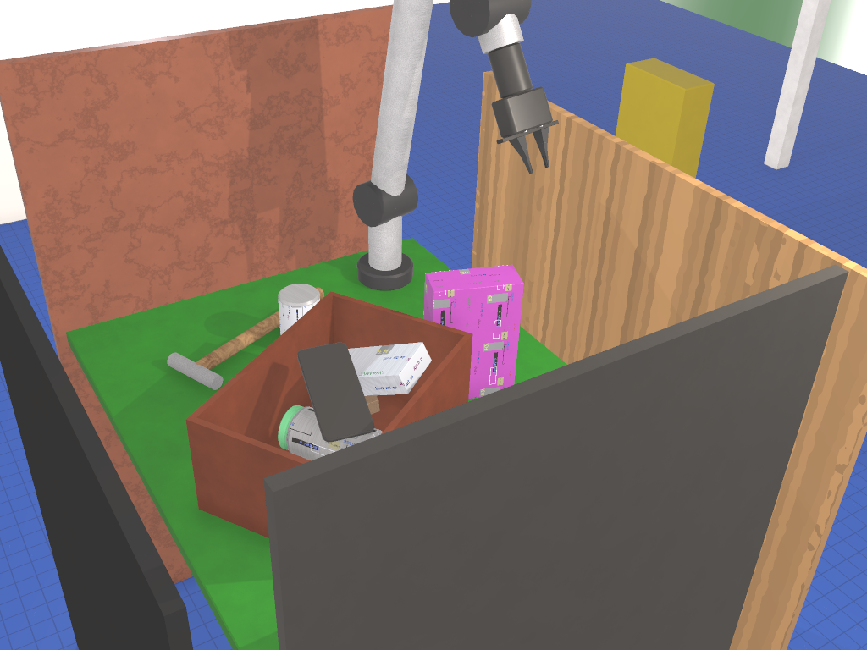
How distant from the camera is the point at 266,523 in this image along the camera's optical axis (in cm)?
135.5

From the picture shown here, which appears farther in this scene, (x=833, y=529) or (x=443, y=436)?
(x=833, y=529)

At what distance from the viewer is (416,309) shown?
73.99 inches

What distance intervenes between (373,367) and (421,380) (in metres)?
0.152

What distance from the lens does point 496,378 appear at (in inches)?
64.54

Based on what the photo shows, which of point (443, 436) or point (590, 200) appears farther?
point (590, 200)

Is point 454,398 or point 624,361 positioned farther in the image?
point 454,398

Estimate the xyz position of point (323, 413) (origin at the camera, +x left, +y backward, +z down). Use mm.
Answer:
(159, -1395, 128)

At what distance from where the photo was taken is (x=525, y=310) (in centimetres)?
213.2

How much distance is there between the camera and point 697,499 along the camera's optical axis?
126.8 centimetres

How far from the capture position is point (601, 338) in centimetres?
192.2

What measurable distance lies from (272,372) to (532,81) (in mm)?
4243

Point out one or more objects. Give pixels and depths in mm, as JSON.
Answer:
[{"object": "box", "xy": [482, 316], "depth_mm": 1560}]

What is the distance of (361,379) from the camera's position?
1460 mm

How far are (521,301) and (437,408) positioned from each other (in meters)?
0.237

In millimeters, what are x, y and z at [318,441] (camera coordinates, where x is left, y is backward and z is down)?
(168, -1406, 170)

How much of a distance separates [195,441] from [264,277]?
29.93 inches

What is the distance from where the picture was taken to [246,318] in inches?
72.19
